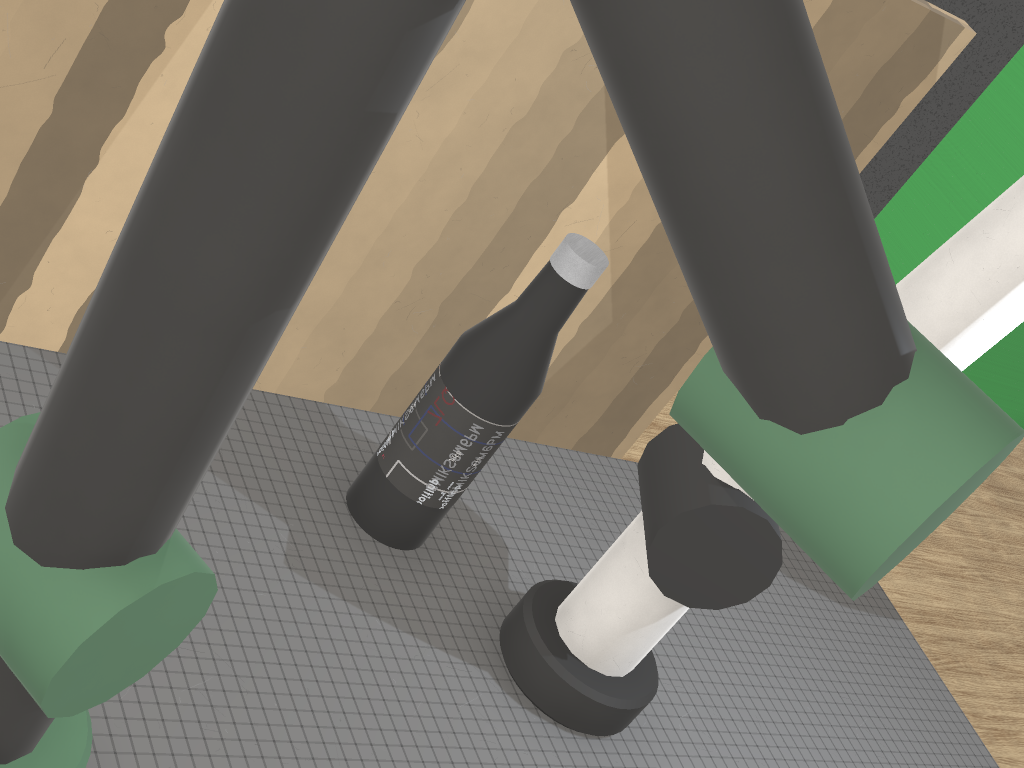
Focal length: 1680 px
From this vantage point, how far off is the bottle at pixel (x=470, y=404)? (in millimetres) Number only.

1000

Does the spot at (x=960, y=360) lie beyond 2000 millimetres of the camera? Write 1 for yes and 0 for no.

0

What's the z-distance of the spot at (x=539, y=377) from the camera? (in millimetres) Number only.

1003

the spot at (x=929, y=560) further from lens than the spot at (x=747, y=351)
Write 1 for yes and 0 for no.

1

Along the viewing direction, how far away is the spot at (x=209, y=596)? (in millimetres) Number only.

705

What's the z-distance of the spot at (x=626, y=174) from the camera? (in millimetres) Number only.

1401

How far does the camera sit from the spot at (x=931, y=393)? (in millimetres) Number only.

577

